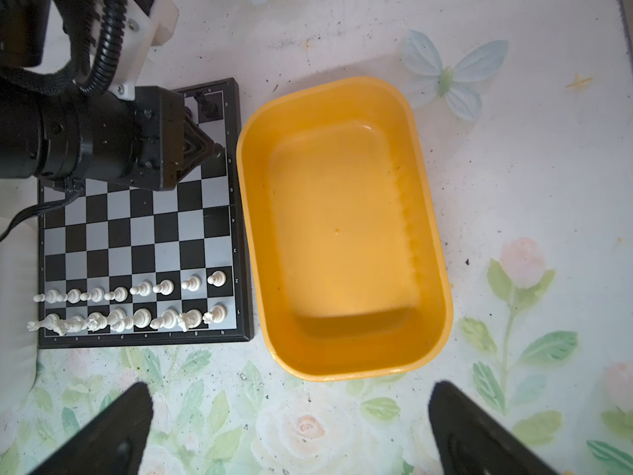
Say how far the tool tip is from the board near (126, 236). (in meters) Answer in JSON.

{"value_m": 0.326}

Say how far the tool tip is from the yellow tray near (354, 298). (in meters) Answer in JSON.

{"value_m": 0.225}

